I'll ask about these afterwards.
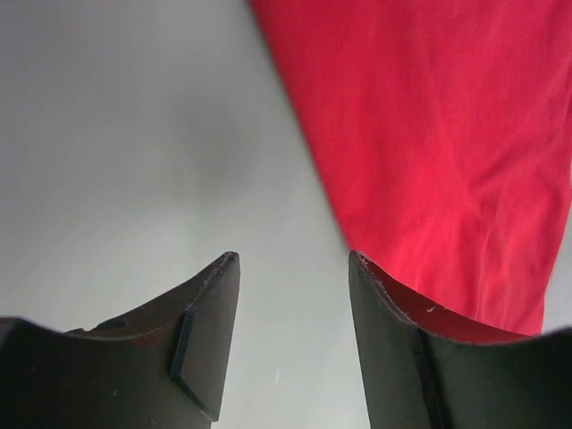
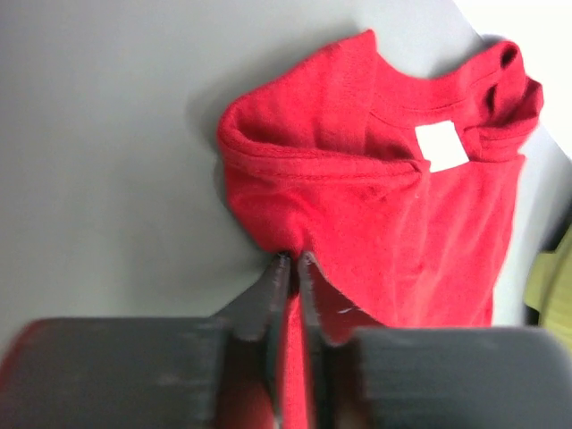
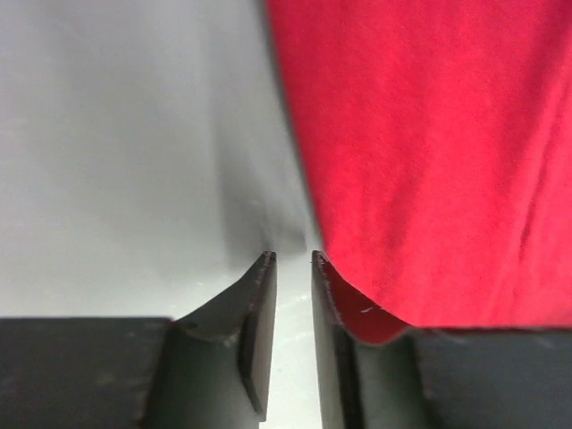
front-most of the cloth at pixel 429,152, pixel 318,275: pixel 318,275
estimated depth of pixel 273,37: 4.1 inches
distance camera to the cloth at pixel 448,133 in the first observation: 9.3 inches
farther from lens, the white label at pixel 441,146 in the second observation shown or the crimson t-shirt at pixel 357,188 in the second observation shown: the white label
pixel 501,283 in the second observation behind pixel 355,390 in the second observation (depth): 12.7 inches
